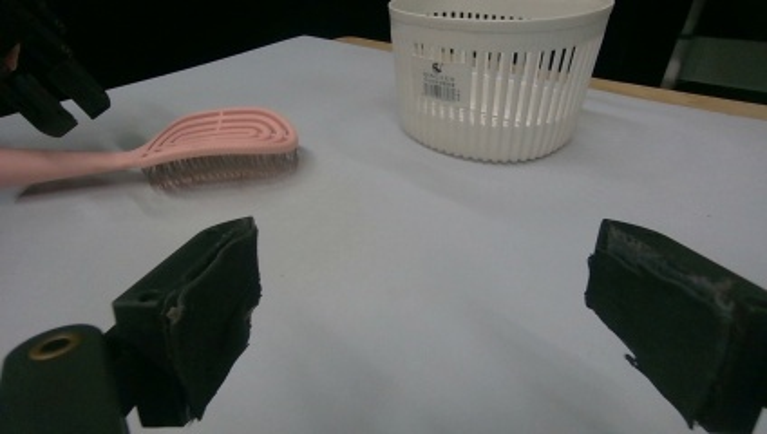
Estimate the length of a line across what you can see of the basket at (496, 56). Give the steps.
Actual span ≈ 13.9 cm
Edge pixels: (397, 81), (588, 81)
Apparent span = 588 − 397 = 191 px
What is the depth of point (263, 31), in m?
1.14
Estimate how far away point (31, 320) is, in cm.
20.2
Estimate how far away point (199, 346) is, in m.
0.07
